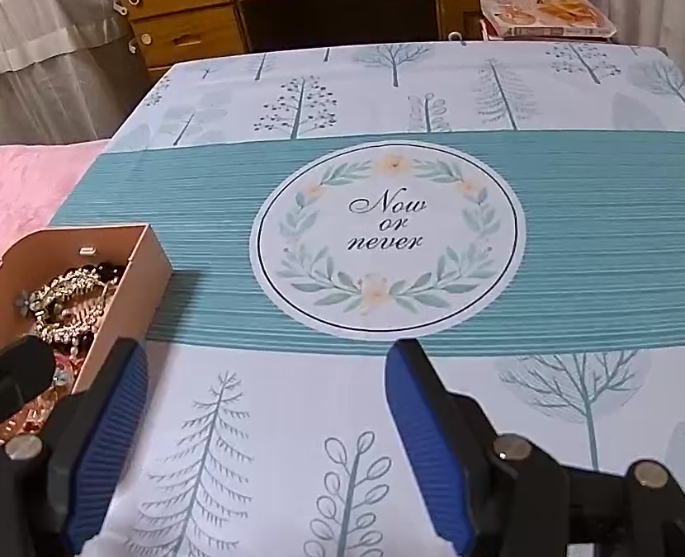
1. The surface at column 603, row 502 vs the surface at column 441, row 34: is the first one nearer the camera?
yes
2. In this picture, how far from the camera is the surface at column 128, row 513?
24.7 cm
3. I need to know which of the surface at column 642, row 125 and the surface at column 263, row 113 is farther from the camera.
the surface at column 263, row 113
